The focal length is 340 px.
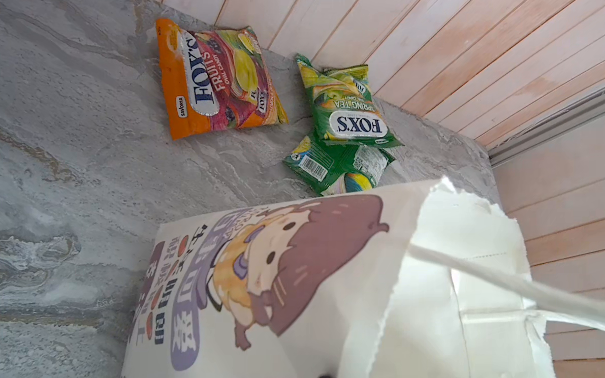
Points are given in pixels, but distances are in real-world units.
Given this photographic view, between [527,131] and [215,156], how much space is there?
723 millimetres

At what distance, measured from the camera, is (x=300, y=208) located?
15.1cm

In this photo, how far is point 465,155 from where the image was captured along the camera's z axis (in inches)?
28.84

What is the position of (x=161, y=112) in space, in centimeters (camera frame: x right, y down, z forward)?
(-15.2, -7.8, 39.3)

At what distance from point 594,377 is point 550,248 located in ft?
0.80

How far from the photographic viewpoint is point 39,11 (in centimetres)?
36.5

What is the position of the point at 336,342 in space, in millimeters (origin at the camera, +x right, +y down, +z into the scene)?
(9, 38, 89)

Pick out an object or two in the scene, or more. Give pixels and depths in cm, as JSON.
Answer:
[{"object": "orange packet", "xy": [216, 78], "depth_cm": 40.4}]

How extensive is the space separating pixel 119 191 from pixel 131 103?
93 mm

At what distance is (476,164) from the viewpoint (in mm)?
748

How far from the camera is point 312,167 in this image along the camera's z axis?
45.0 centimetres

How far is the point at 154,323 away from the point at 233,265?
0.319 feet

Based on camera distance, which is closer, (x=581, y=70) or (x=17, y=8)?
(x=17, y=8)

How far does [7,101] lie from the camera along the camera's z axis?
0.33m

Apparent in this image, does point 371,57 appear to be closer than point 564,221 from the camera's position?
Yes

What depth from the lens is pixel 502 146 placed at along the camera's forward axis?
2.627ft

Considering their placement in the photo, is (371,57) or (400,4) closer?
(400,4)

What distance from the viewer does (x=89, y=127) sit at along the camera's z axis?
35.0 cm
